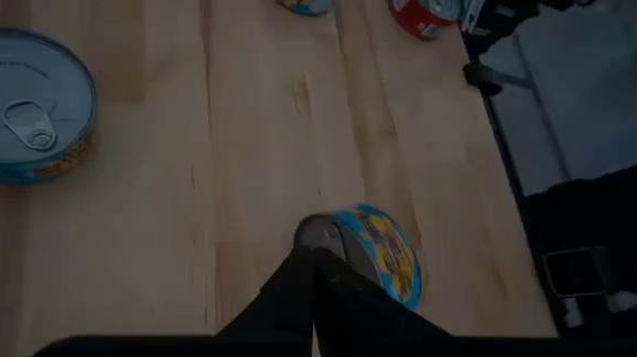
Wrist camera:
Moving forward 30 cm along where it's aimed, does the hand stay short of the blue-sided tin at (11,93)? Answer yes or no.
no

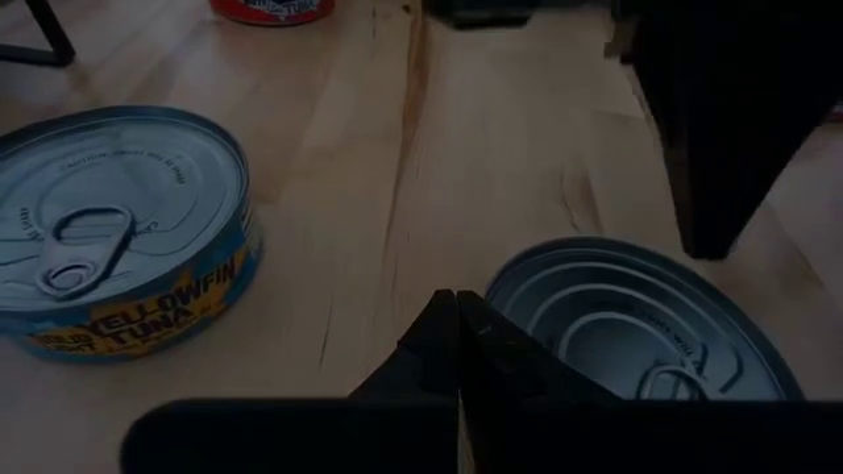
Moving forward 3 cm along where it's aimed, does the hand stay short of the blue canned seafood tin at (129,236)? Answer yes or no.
no

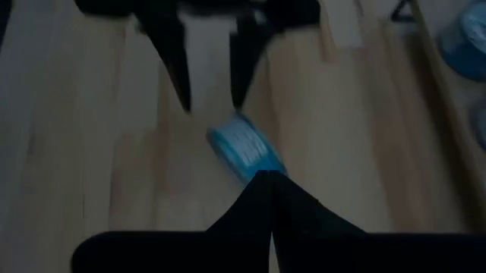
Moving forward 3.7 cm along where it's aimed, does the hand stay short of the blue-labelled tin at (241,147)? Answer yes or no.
yes

